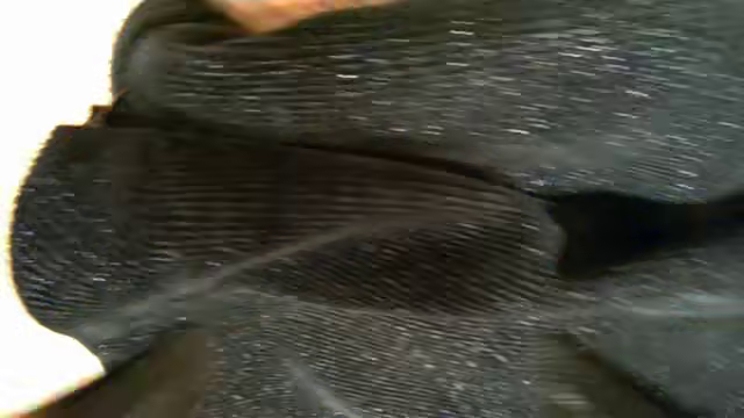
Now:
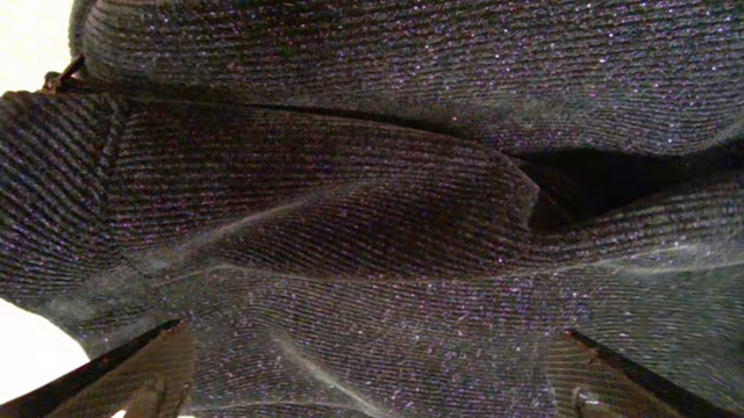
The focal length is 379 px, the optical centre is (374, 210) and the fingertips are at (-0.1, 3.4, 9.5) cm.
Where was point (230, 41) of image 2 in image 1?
[282, 84]
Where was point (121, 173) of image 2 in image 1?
[164, 209]
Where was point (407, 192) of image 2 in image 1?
[436, 233]
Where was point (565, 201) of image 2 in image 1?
[590, 250]
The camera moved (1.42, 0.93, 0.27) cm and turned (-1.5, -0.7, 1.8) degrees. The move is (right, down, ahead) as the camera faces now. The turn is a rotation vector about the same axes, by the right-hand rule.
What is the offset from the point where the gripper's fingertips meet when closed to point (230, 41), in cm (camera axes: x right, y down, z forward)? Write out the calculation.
Same point in image 1: (282, 84)
Lens distortion: small
Corrected for the turn = (282, 84) rotated by (1.5, 0.7, -1.8) degrees = (282, 76)
Disparity in x = 282 - 230 = 52 px
Pixels from centre = 282 - 374 = -92 px
Depth = (focal length * move right - pixels from centre * move ahead) / disparity = (379 * 1.42 - (-92) * 0.27) / 52 = (538.18 - (-24.84)) / 52 = 563.02 / 52 = 10.8 cm
Right of the camera = (x - centre x) * depth / focal length = (230 - 374) * 10.8 / 379 = -4.1 cm
Down from the camera = (y - centre y) * depth / focal length = (41 - 210) * 10.8 / 379 = -4.8 cm
Offset = (right, down, depth) - fingertips = (-4.1, -4.8, 10.8) - (-0.1, 3.4, 9.5) = (-4.0, -8.2, 1.3) cm
Would the fingertips close on that exact spot? no
